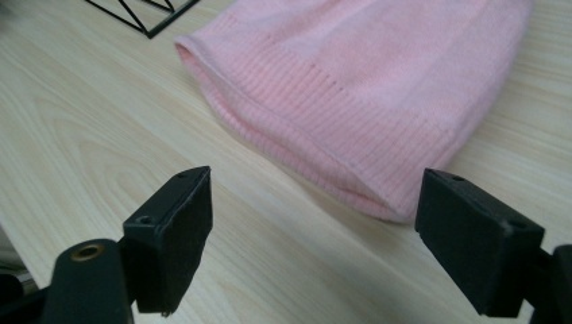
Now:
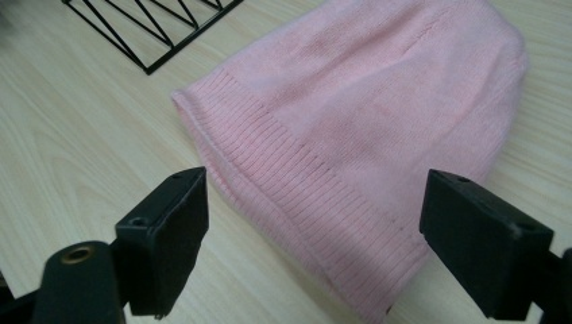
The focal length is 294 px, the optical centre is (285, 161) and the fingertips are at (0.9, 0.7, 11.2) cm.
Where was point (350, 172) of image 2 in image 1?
[363, 90]
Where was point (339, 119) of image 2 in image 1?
[348, 38]
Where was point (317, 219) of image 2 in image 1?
[335, 130]
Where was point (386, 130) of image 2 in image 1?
[397, 46]
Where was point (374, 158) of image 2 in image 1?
[387, 76]
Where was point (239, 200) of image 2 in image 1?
[250, 129]
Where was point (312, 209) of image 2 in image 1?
[329, 124]
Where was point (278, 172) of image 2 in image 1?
[290, 95]
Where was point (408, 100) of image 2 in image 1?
[417, 15]
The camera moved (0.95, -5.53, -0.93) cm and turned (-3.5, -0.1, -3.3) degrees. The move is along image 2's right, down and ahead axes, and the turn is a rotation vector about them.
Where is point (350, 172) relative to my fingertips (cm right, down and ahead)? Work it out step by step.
Match in image 1: (363, 90)
Lens distortion: small
Without the rotation = (363, 90) rotated by (3.5, 0.1, 3.3) degrees = (369, 75)
Parallax in y = 75 - 172 = -97 px
Pixels from centre = 75 - 161 = -86 px
Depth = (focal length * move down - pixels from centre * move ahead) / parallax = (294 * (-5.53) - (-86) * (-0.93)) / (-97) = (-1625.82 - 79.98) / (-97) = -1705.8 / (-97) = 17.6 cm
Right of the camera = (x - centre x) * depth / focal length = (350 - 285) * 17.6 / 294 = 3.9 cm
Down from the camera = (y - centre y) * depth / focal length = (172 - 161) * 17.6 / 294 = 0.7 cm
From the fingertips = (right, down, depth) - fingertips = (3.9, 0.7, 17.6) - (0.9, 0.7, 11.2) = (3.0, 0.0, 6.4) cm
If I closed now, would that point be between the fingertips? no
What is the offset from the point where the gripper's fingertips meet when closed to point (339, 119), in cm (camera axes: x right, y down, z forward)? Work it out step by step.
Match in image 1: (348, 38)
Lens distortion: small
Without the rotation = (348, 38) rotated by (3.5, 0.1, 3.3) degrees = (358, 20)
Parallax in y = 20 - 119 = -99 px
Pixels from centre = 20 - 161 = -141 px
Depth = (focal length * move down - pixels from centre * move ahead) / parallax = (294 * (-5.53) - (-141) * (-0.93)) / (-99) = (-1625.82 - 131.13) / (-99) = -1756.95 / (-99) = 17.7 cm
Right of the camera = (x - centre x) * depth / focal length = (339 - 285) * 17.7 / 294 = 3.3 cm
Down from the camera = (y - centre y) * depth / focal length = (119 - 161) * 17.7 / 294 = -2.5 cm
From the fingertips = (right, down, depth) - fingertips = (3.3, -2.5, 17.7) - (0.9, 0.7, 11.2) = (2.4, -3.2, 6.5) cm
If I closed now, would that point be between the fingertips? no
